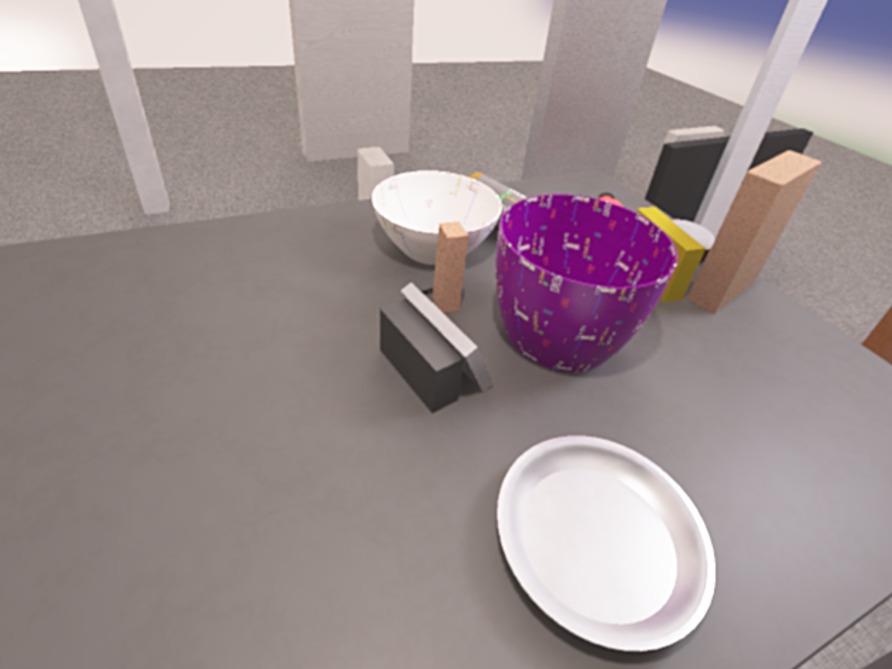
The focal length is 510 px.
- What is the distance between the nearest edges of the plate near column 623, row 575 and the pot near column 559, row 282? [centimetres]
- 9.2 centimeters
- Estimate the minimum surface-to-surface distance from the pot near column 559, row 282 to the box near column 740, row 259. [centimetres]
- 12.2 centimeters
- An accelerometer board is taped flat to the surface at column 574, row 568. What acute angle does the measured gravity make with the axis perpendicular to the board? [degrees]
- 0 deg
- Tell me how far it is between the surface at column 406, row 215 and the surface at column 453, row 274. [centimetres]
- 20.9 centimeters
